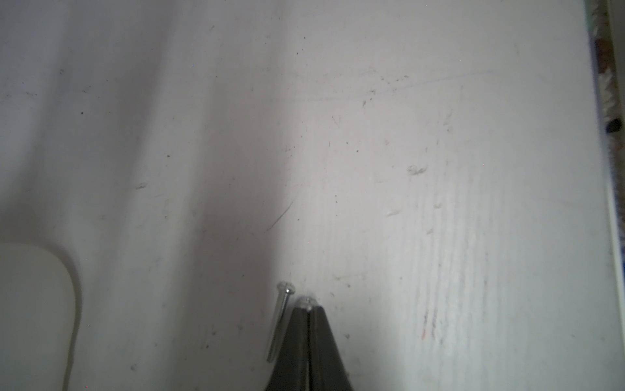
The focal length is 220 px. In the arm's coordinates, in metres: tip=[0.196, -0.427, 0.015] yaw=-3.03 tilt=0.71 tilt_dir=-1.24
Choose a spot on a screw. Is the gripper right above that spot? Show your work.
Screw: pixel (285, 287)
Spot straight below the gripper: (312, 309)
Error right in the image: about -0.013 m
Error up in the image: about 0.010 m
Image right, in the arm's axes = (cos(yaw), sin(yaw)) = (cos(-3.03), sin(-3.03)) = (-0.994, -0.111)
Image up, in the arm's axes = (-sin(yaw), cos(yaw)) = (0.111, -0.994)
Move = error right * image right + error up * image up = -0.013 * (-0.994, -0.111) + 0.010 * (0.111, -0.994) = (0.014, -0.008) m
New position = tip + move = (0.196, -0.427) + (0.014, -0.008) = (0.210, -0.435) m
Length of the move = sqrt(0.014^2 + (-0.008)^2) = 0.016 m
Lined up (within 0.02 m)? 0.016 < 0.02, so yes
